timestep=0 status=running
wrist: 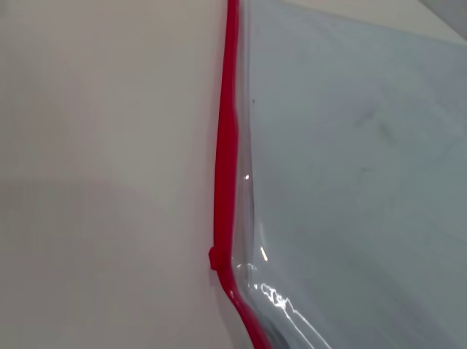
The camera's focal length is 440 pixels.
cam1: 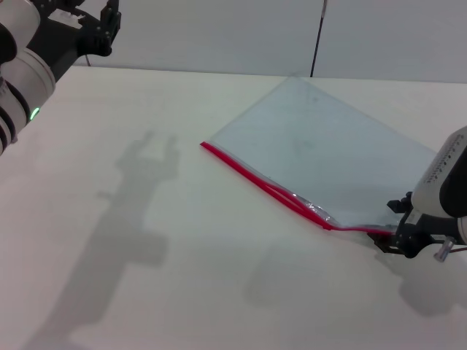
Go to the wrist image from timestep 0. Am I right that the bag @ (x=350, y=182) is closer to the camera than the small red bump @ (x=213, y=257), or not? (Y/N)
N.
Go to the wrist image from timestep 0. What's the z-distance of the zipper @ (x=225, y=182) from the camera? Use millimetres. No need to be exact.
Approx. 249 mm.
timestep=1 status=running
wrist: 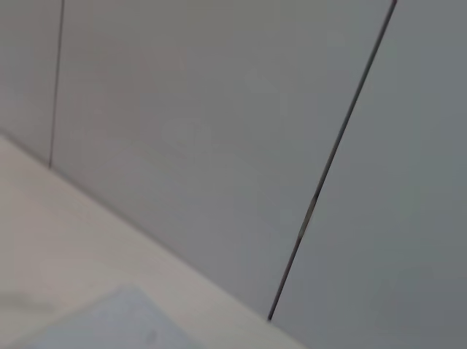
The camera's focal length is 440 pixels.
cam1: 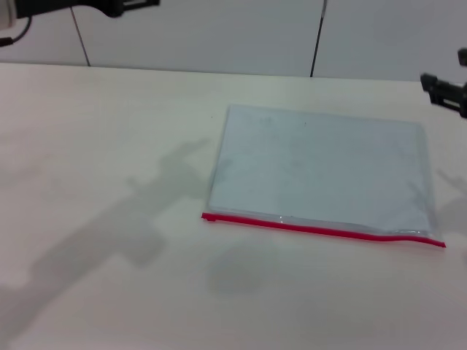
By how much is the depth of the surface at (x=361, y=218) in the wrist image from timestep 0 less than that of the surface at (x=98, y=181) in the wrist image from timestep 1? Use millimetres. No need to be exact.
349 mm.
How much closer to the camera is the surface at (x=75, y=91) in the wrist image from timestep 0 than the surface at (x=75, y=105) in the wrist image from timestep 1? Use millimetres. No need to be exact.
339 mm.
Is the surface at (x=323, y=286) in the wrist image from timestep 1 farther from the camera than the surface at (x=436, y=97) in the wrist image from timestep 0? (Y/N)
Y.
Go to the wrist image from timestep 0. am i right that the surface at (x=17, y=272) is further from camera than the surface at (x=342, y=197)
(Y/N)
N.
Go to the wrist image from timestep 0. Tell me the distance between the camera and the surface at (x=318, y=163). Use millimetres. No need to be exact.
Approx. 274 mm.
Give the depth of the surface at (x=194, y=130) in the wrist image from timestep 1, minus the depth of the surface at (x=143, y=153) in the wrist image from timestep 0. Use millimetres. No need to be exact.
244 mm.
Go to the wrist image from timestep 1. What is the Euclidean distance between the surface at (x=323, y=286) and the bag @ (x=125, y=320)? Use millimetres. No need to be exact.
Approx. 204 mm.
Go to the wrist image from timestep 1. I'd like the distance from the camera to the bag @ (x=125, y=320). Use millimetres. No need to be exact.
Approx. 456 mm.
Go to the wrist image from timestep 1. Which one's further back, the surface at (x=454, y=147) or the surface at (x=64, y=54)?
The surface at (x=64, y=54).
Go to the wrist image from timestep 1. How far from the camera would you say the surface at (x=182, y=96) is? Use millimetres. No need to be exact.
Approx. 488 mm.
